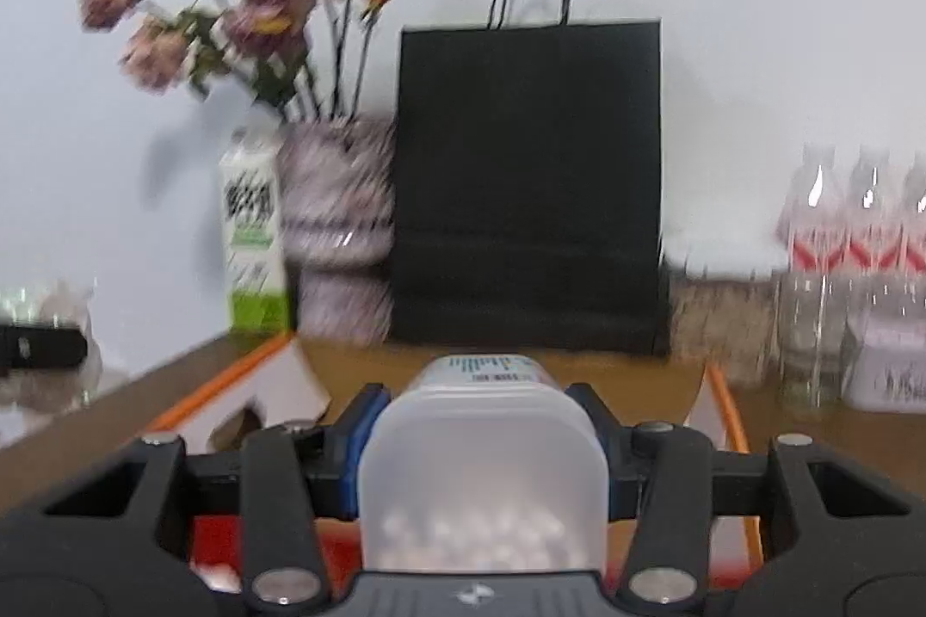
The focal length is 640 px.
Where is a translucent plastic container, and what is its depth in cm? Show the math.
Position in the image: (484, 469)
Edges: (360, 464), (606, 464)
Apparent size = 606 − 360 = 246 px
True size ≈ 3.4 cm
Depth = focal length × true size / apparent size = 640 × 3.4 / 246 = 8.8 cm
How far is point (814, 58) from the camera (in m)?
0.578
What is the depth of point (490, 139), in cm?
59.0
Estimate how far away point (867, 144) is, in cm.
57.6
